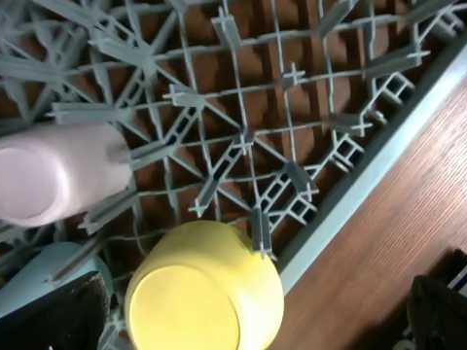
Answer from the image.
- Give me the fingertip distance to the yellow bowl at pixel [205, 297]. Report lengths in mm. Format: JSON
- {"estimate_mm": 122}
